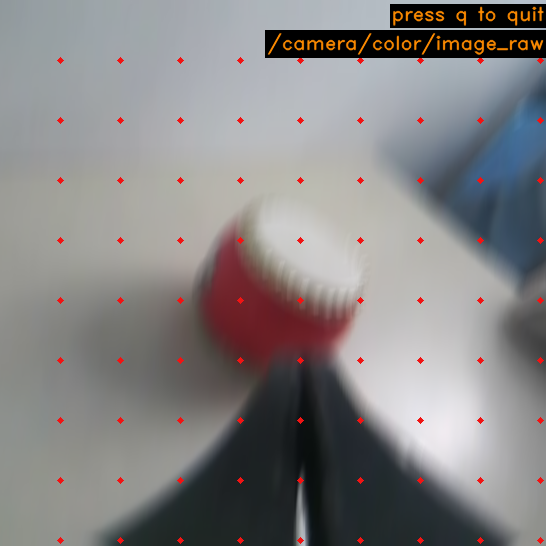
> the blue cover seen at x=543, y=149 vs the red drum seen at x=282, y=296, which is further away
blue cover
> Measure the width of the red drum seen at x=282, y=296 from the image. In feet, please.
0.4
